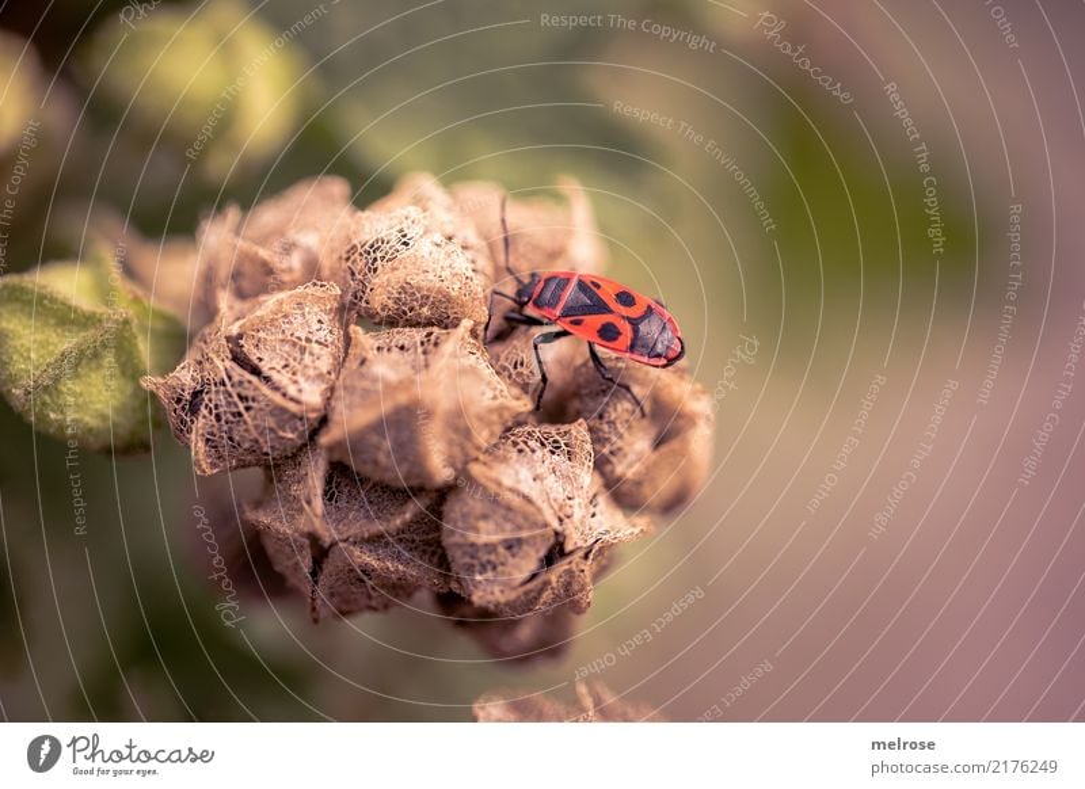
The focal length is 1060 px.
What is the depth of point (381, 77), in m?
0.070
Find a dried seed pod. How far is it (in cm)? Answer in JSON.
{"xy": [418, 406], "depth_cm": 4.5}
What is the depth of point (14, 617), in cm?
6.8
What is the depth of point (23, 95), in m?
0.067
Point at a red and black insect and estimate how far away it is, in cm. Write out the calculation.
Location: (593, 317)
Edge pixels: (495, 290), (682, 355)
Span in the image = √((682 − 495)² + (355 − 290)²) = 198 px
Actual span ≈ 1.0 cm
Depth = focal length × actual span ÷ span in the image = 1060 × 1.0 ÷ 198 = 5.4 cm
